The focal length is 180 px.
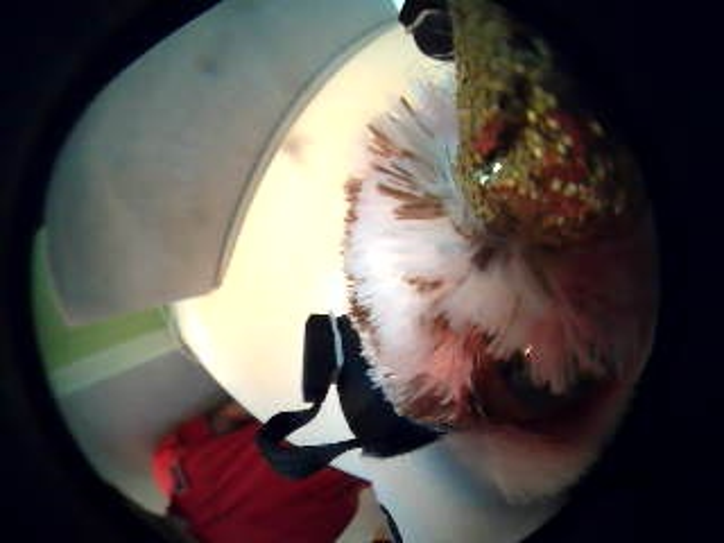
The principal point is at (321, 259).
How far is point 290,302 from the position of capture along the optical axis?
126mm

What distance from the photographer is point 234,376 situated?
192 millimetres

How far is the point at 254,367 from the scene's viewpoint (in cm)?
16.2

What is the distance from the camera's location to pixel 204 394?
36.2cm

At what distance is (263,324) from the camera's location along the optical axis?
0.144 metres

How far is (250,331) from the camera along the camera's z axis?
15.6 centimetres

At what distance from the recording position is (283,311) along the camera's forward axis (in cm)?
13.0
